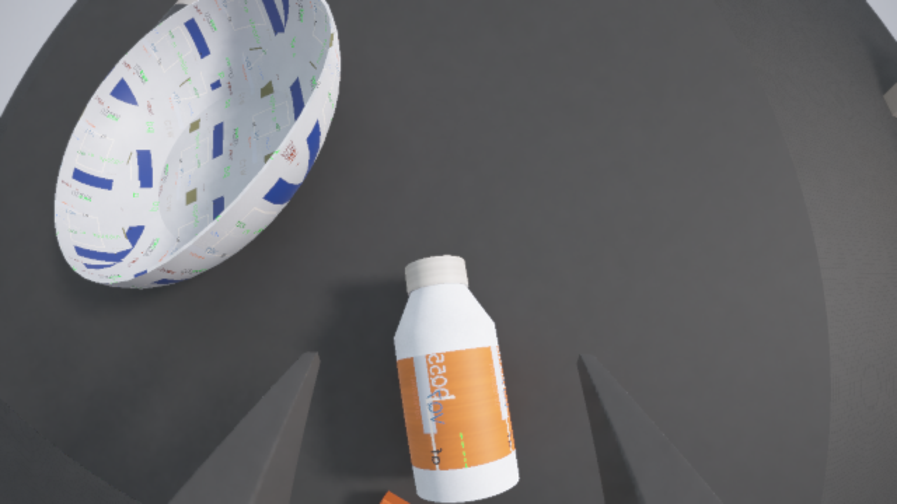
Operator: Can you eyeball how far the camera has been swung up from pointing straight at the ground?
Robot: 18°
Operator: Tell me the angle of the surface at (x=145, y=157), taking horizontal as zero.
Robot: 44°
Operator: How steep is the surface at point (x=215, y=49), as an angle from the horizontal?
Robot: 55°
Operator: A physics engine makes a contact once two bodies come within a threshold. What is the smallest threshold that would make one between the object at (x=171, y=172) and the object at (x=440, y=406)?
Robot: 7 centimetres
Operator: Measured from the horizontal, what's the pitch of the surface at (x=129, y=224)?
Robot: 46°
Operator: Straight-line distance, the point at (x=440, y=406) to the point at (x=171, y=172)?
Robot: 28 centimetres
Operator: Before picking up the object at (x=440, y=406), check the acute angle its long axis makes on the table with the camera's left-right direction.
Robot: 82°
